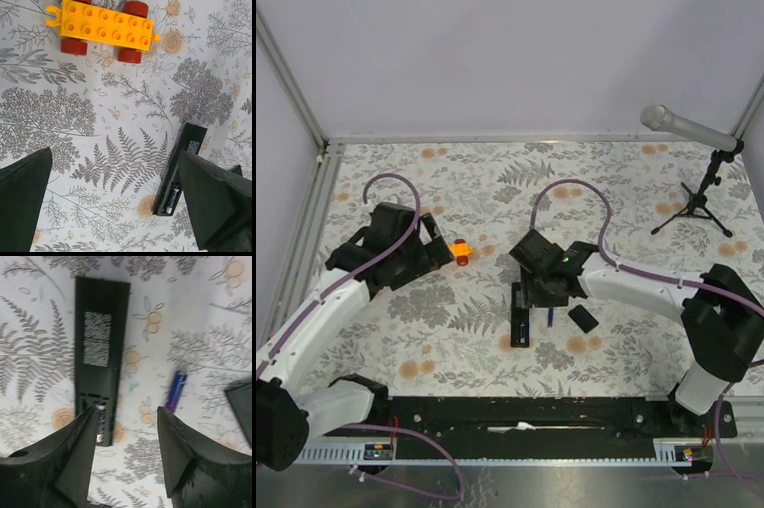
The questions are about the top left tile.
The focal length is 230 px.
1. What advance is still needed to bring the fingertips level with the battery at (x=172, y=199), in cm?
roughly 5.7 centimeters
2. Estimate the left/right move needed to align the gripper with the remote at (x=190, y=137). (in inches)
right: 4.2 inches
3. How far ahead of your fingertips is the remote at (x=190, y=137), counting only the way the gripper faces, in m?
roughly 0.115 meters
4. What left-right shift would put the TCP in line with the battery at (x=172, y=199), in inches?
right: 3.4 inches
